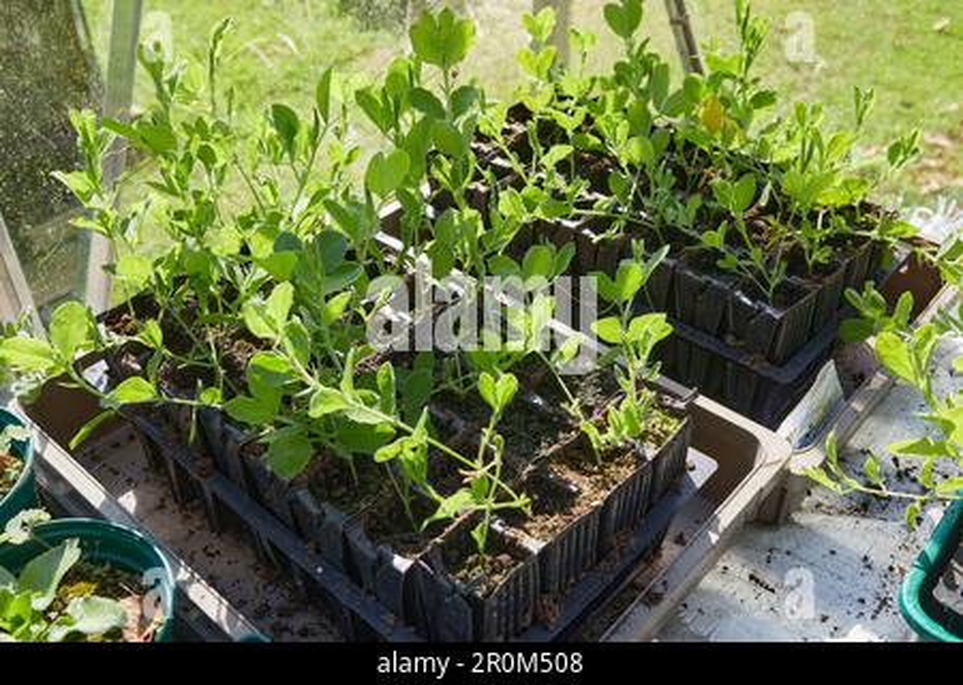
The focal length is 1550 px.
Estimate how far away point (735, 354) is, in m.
1.320
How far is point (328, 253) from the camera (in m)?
1.094
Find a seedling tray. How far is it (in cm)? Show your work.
Position in the image: (859, 384)
Endpoints: (769, 521), (931, 268)
Apparent span = √((931 − 769)² + (521 − 268)²) = 300 px
Actual span ≈ 27.0 cm
Distance from the camera = focal length × actual span ÷ apparent span = 1550 × 27.0 ÷ 300 = 139.5 cm
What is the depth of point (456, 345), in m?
1.191
